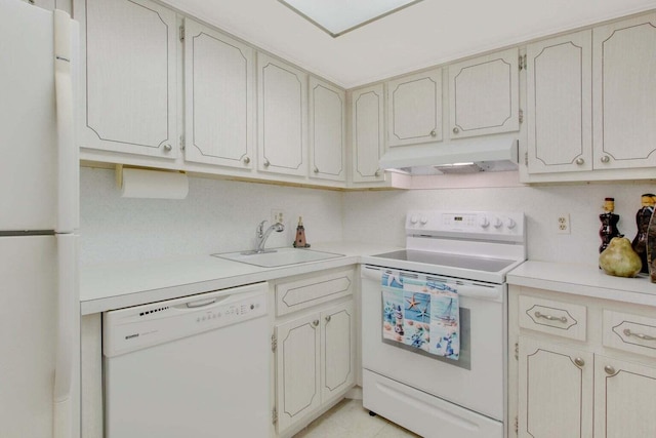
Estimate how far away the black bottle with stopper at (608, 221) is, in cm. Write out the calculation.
Opposite edges: (605, 197), (605, 248)
Real span ≈ 25.9 cm
Span in the image = 248 - 197 = 51 px
Focal length ≈ 330 px
Depth = focal length · real span / span in the image = 330 · 25.9 / 51 = 167.6 cm
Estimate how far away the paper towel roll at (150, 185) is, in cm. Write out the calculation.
Opposite edges: (120, 183), (188, 187)
Real span ≈ 33.5 cm
Span in the image = √((188 - 120)² + (187 - 183)²) = 68 px
Depth = focal length · real span / span in the image = 330 · 33.5 / 68 = 162.6 cm
